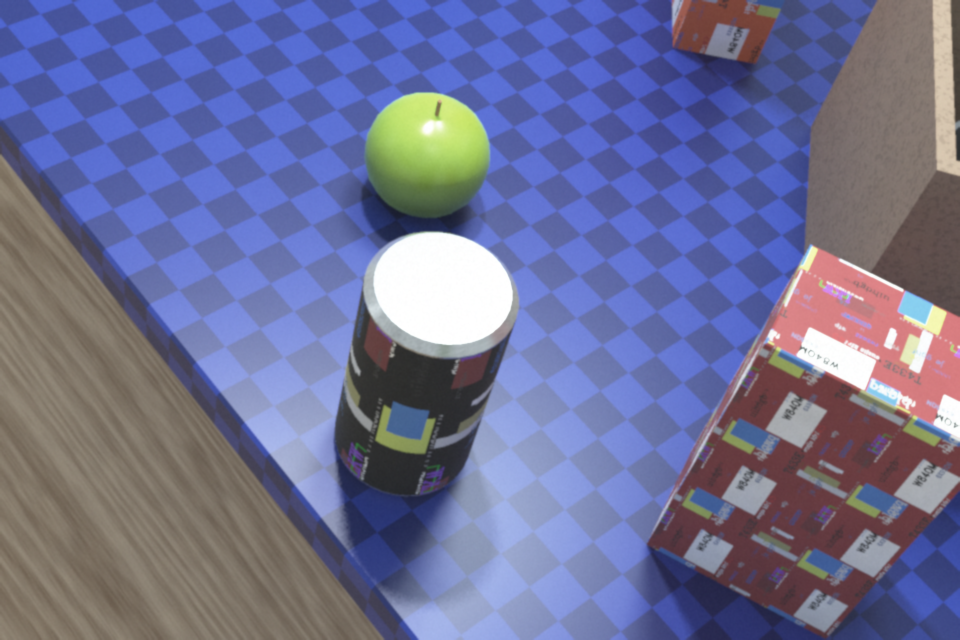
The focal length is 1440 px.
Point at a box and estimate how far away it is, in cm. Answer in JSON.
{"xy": [823, 447], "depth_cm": 58.3}
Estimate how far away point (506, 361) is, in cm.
73.7
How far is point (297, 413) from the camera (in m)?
0.695
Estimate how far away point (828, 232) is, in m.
0.781
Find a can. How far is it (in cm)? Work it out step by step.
Position in the image: (423, 361)
Endpoints: (351, 340), (492, 387)
Size in pixels = √((492 − 351)² + (387 − 340)²) = 149 px
Real size ≈ 6.4 cm
Distance from the camera = focal length × real size / size in pixels = 1440 × 6.4 / 149 = 61.9 cm
